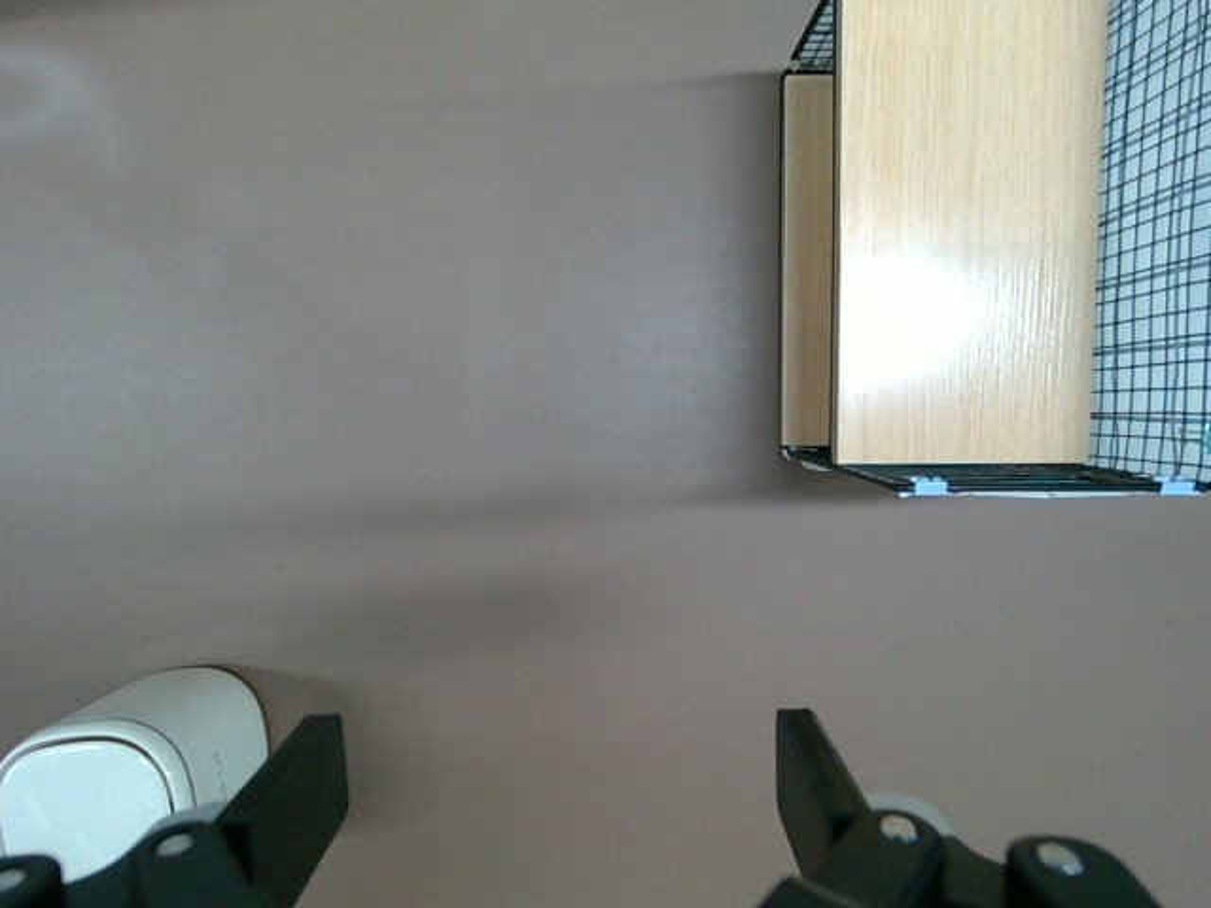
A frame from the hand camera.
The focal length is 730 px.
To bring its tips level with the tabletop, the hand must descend 446 mm.
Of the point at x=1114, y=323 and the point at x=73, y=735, the point at x=73, y=735 is lower.
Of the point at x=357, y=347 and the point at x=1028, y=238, the point at x=1028, y=238 is higher.
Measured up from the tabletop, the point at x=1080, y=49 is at 152 mm.
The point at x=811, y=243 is 20 mm above the tabletop.
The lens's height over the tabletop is 596 mm.
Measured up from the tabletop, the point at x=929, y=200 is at 155 mm.
